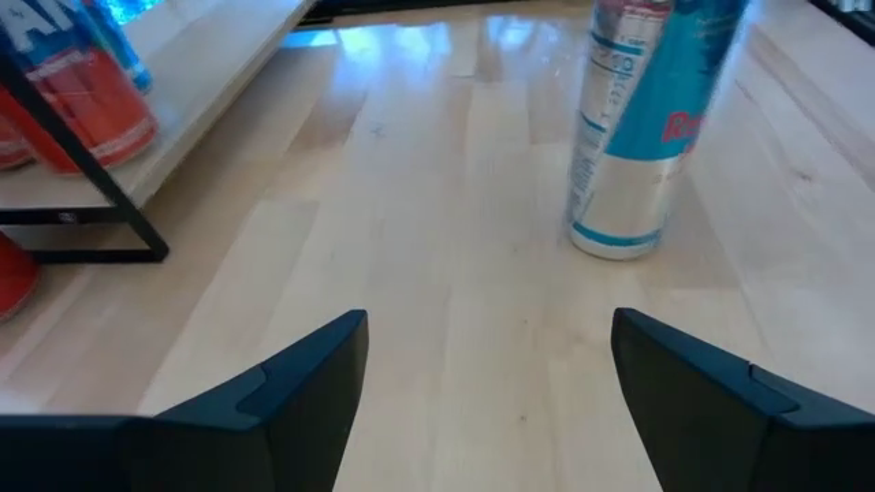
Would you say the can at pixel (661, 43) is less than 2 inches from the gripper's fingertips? no
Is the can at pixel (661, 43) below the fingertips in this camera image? no
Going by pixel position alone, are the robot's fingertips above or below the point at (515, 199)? below
